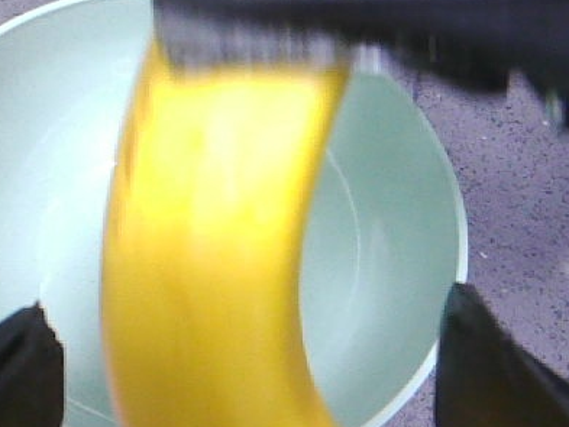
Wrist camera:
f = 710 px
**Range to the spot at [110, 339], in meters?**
0.134

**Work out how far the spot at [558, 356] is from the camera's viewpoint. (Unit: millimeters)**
345

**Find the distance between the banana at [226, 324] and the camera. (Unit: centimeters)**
12.1

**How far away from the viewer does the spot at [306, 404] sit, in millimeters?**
133

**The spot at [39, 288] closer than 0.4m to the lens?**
Yep

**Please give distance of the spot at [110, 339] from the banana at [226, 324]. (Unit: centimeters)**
2.6

